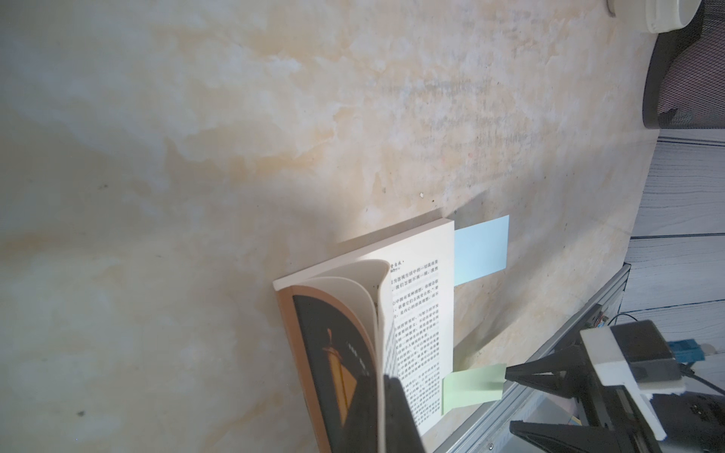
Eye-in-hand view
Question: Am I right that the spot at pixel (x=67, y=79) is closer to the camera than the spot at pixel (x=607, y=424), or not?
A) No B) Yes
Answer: B

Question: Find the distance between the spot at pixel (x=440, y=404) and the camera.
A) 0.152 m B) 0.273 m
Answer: B

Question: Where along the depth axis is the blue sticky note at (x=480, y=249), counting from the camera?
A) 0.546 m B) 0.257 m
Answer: B

